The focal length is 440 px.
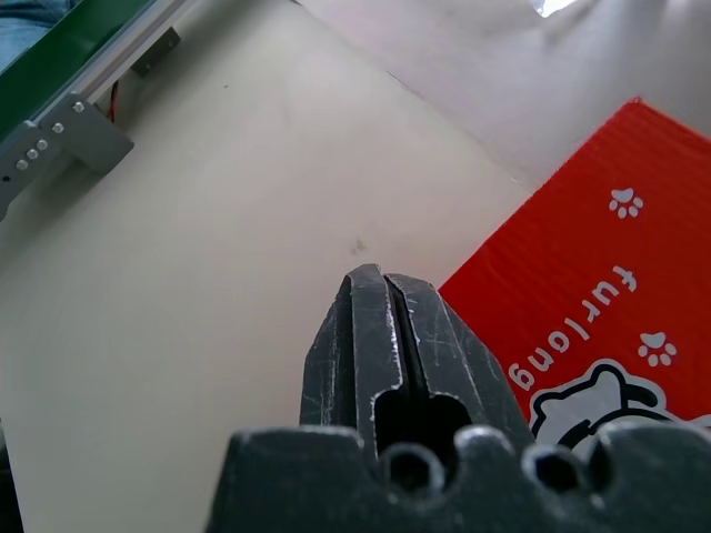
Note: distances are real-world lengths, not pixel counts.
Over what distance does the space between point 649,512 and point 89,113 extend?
1.330 feet

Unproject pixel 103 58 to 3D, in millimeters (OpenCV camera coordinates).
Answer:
(-189, -159, 335)

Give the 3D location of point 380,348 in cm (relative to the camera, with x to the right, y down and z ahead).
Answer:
(0.4, 1.2, 6.7)

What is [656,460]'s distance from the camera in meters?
0.05

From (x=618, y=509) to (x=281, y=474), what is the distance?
1.48 inches

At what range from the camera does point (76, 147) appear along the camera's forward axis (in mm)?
346

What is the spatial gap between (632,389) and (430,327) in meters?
0.08

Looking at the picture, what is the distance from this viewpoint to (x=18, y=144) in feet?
1.05

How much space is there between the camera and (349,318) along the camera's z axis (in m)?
0.07

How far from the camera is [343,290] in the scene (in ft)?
0.27

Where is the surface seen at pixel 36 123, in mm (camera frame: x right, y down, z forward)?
(-232, -105, 322)

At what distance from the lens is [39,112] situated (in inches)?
12.85

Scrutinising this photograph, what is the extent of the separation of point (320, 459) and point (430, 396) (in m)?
0.02

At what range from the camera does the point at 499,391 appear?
64 millimetres

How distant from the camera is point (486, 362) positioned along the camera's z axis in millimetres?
68

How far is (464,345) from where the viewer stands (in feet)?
0.23

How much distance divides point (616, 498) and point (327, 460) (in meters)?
0.03
